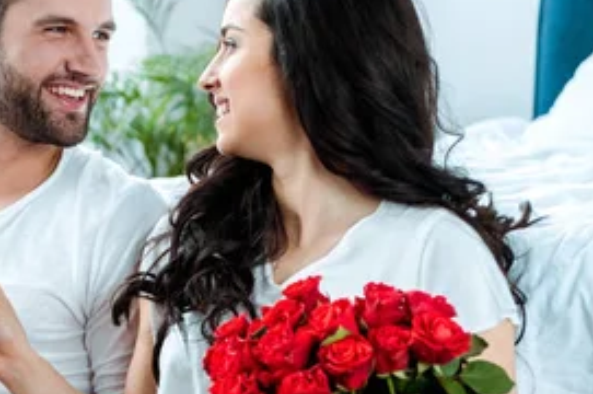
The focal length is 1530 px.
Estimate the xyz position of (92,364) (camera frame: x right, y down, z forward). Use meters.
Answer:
(-0.28, 0.23, 2.05)

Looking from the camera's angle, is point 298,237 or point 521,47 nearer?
point 298,237

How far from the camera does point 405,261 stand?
5.82 feet

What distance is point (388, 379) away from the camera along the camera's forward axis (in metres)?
1.56

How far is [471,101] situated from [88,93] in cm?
263

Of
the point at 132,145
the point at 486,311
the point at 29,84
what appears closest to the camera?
the point at 486,311

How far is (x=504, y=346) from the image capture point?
1.71 metres

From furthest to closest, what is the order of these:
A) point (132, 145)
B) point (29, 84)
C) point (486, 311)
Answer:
point (132, 145) > point (29, 84) > point (486, 311)

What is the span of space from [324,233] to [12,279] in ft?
1.48

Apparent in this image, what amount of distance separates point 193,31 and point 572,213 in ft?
9.22

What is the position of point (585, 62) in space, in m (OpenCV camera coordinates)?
(0.71, -0.33, 3.82)

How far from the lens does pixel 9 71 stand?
2.14 m

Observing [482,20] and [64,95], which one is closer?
[64,95]

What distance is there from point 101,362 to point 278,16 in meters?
0.53

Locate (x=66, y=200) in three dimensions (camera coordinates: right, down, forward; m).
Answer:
(-0.32, 0.00, 2.10)

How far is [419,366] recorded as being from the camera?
5.09ft

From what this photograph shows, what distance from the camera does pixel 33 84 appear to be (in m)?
2.12

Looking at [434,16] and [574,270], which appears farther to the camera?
[434,16]

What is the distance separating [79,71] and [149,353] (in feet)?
1.48

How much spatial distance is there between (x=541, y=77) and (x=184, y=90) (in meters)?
0.94

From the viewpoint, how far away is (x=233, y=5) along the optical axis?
1.92 metres

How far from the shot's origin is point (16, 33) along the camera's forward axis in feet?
7.04

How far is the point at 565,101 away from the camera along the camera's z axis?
12.0 feet
